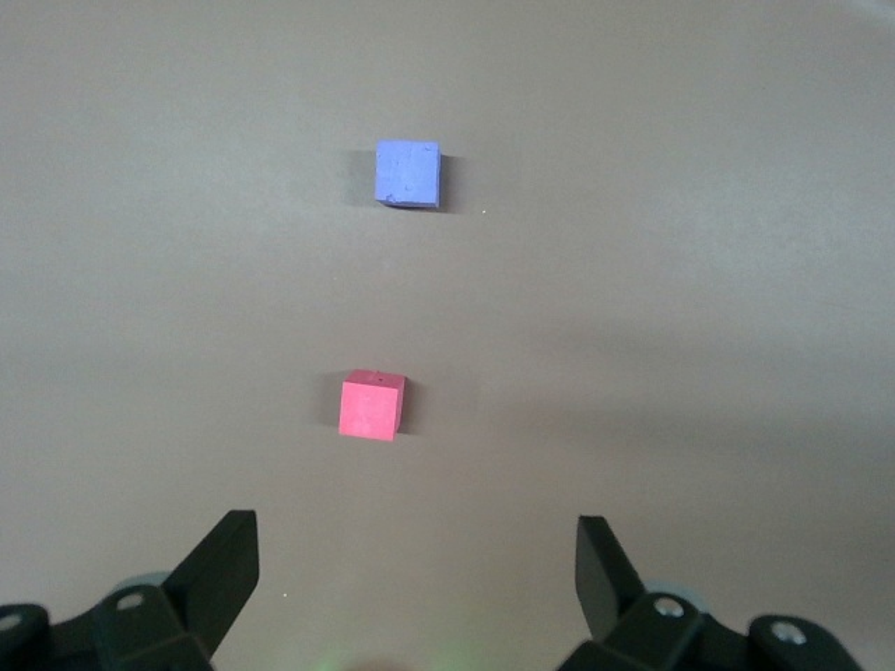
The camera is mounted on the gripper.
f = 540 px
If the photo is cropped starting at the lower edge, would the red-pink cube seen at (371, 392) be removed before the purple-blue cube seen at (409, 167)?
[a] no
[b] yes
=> b
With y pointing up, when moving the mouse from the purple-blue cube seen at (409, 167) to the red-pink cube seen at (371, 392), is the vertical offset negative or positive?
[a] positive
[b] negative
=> b
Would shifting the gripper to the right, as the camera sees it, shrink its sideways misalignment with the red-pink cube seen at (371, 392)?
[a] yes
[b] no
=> b
